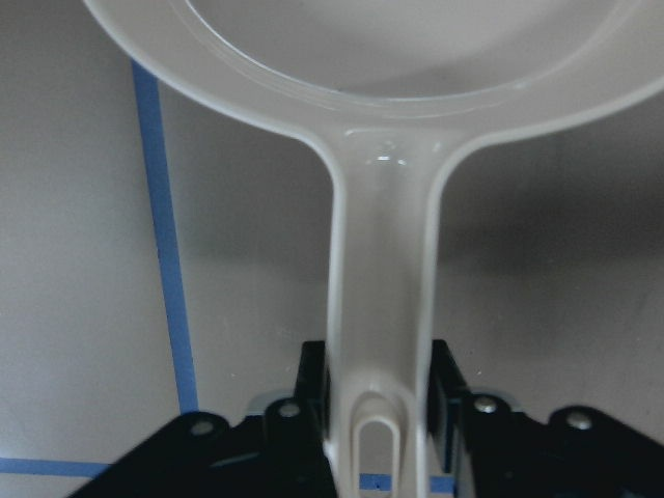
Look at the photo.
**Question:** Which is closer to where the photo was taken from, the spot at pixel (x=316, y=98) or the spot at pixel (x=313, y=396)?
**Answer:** the spot at pixel (x=313, y=396)

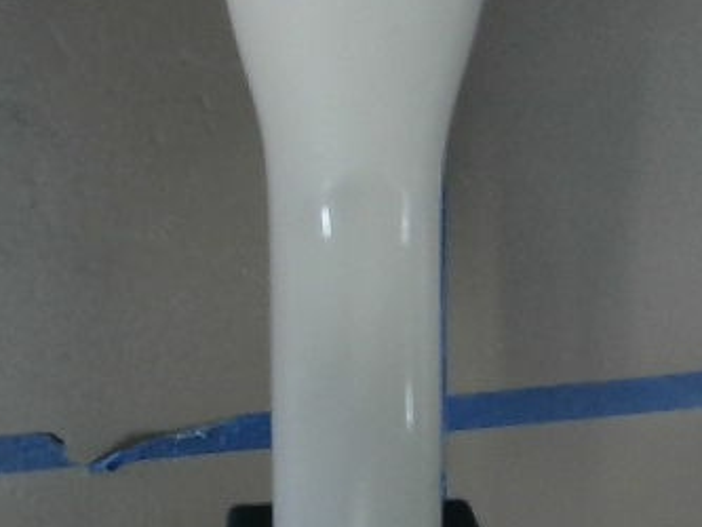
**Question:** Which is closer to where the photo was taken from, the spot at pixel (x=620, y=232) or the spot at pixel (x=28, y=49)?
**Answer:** the spot at pixel (x=28, y=49)

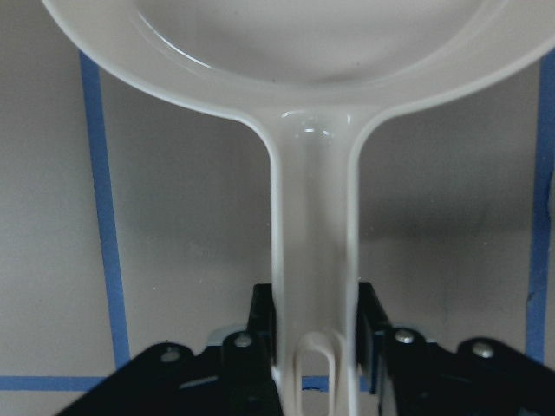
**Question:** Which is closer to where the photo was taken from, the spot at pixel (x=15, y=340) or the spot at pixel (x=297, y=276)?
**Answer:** the spot at pixel (x=297, y=276)

